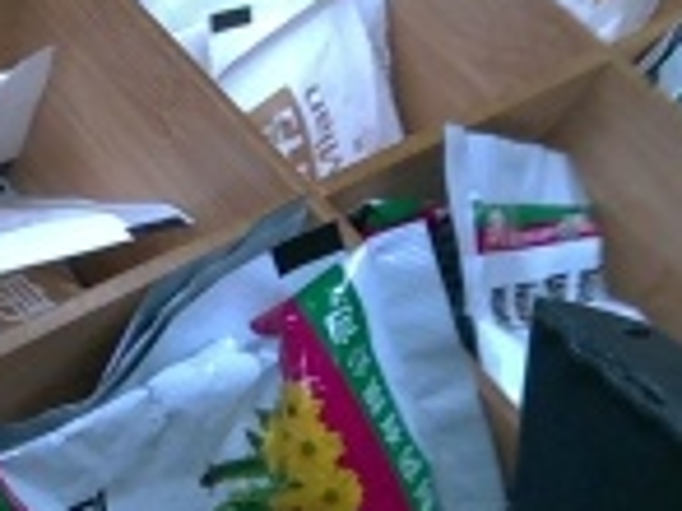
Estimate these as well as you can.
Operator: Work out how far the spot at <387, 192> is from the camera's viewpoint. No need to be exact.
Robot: Approx. 15 centimeters.
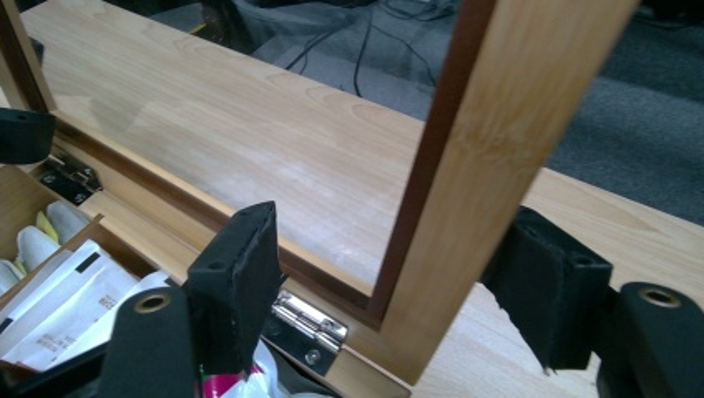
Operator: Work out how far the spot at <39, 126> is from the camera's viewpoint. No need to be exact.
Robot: Approx. 15 centimeters.
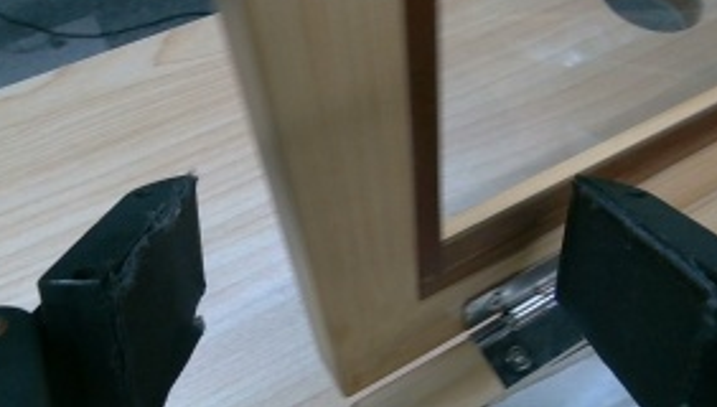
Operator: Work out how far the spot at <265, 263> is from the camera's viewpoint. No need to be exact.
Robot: Approx. 20 centimeters.
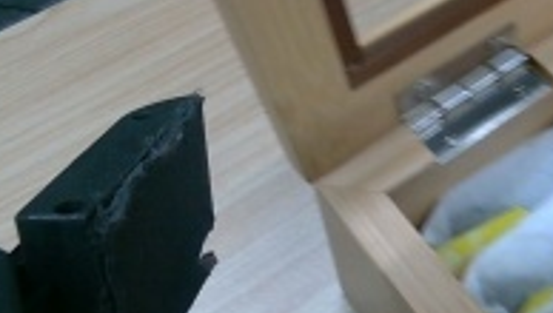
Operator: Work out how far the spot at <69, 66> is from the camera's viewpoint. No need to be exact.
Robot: Approx. 28 centimeters.
